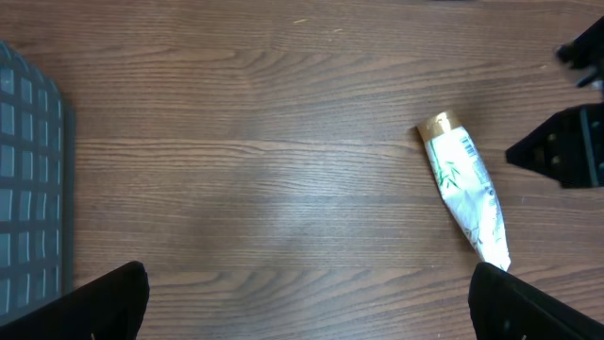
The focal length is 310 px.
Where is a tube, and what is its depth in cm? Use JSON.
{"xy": [464, 183], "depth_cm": 36.5}
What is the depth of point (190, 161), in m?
0.385
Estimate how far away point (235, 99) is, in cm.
40.0
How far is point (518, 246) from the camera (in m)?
0.403
